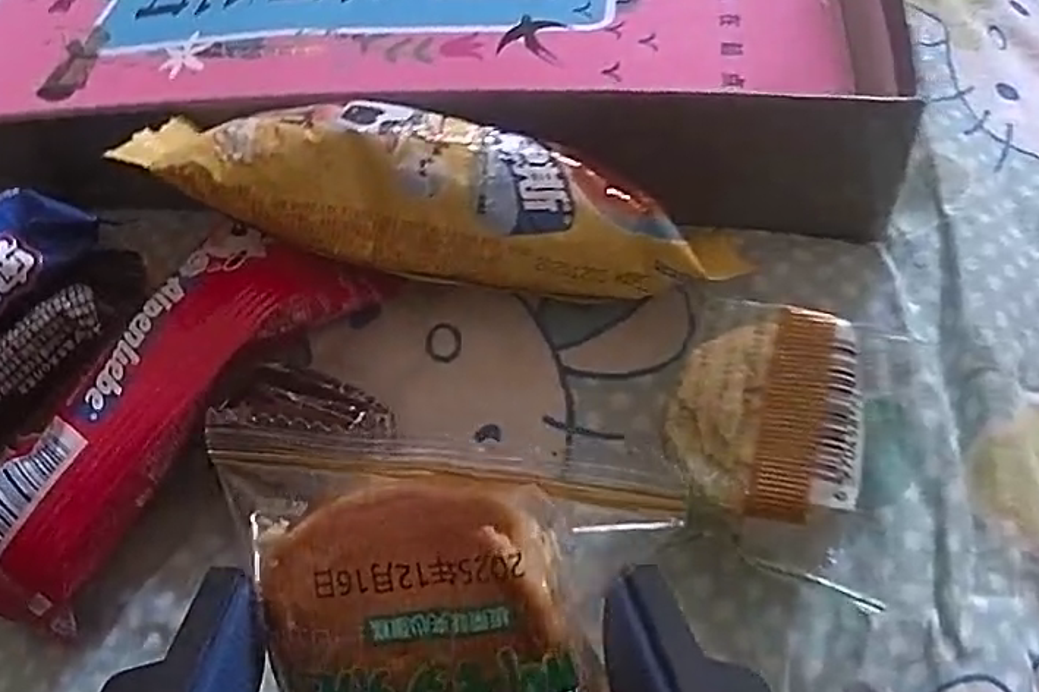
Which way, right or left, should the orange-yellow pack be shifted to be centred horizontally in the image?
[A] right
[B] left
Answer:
A
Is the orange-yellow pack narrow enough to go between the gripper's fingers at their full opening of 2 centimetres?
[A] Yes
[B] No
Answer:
B
